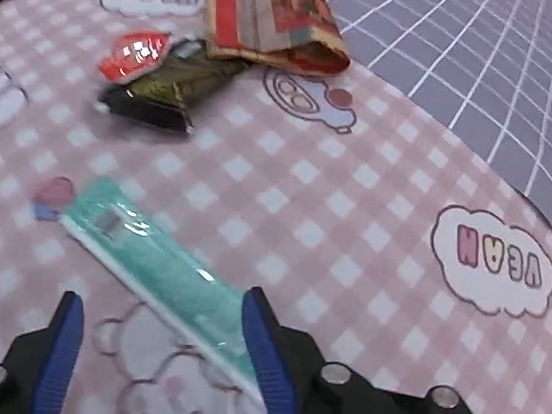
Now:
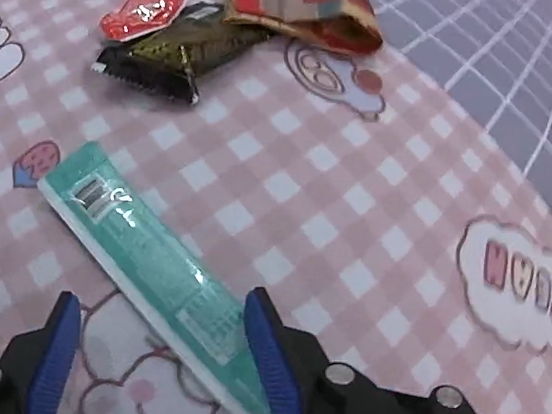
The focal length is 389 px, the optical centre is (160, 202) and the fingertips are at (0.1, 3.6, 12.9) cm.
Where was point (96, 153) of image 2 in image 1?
[109, 186]
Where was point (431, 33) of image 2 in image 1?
[394, 46]
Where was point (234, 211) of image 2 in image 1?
[234, 224]
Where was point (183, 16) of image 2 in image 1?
[171, 55]
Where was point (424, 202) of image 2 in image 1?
[398, 199]
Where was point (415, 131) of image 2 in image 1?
[384, 138]
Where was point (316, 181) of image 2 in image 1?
[301, 191]
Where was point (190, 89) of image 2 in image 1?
[184, 121]
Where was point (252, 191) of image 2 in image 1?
[248, 206]
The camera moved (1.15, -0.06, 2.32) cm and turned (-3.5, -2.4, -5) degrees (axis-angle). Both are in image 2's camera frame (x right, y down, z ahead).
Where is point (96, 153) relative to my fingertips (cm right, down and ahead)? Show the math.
In image 1: (109, 186)
Lens distortion: small
Corrected for the turn = (109, 186) rotated by (3.5, 2.4, 5) degrees = (128, 159)
Parallax in x = 128 − 96 = 32 px
Pixels from centre = 128 − 160 = -32 px
Depth = (focal length × move right − pixels from centre × move ahead) ÷ parallax = (389 × 1.15 − (-32) × 2.32) ÷ 32 = (447.35 − (-74.24)) ÷ 32 = 521.59 ÷ 32 = 16.3 cm
Right of the camera = (x − centre x) × depth ÷ focal length = (96 − 160) × 16.3 ÷ 389 = -2.7 cm
Down from the camera = (y − centre y) × depth ÷ focal length = (153 − 202) × 16.3 ÷ 389 = -2.1 cm
Offset = (right, down, depth) − fingertips = (-2.7, -2.1, 16.3) − (0.1, 3.6, 12.9) = (-2.8, -5.7, 3.4) cm
Between the fingers? no
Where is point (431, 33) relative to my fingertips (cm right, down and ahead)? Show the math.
In image 1: (394, 46)
Lens distortion: too large to triangulate
Depth by eye ≈ 19.1 cm
Right of the camera ≈ 17.8 cm
Down from the camera ≈ -11.0 cm
Offset = (right, down, depth) − fingertips = (17.8, -11.0, 19.1) − (0.1, 3.6, 12.9) = (17.7, -14.6, 6.2) cm
Between the fingers? no
